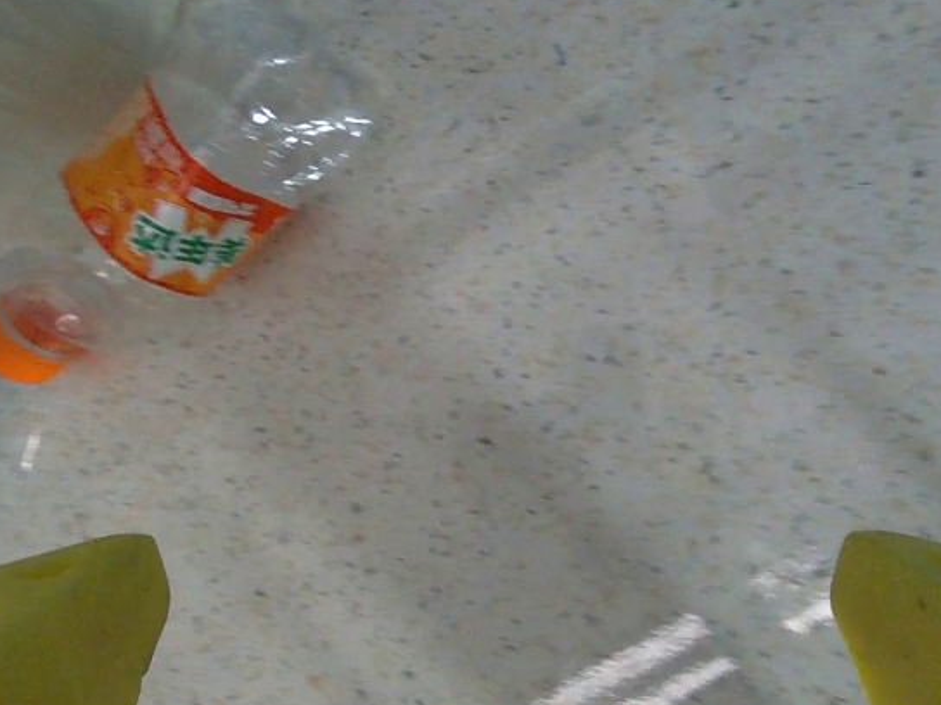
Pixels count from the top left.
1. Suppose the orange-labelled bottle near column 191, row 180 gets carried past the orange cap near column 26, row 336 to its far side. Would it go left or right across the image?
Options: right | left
left
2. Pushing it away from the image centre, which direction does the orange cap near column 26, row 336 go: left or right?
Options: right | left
left
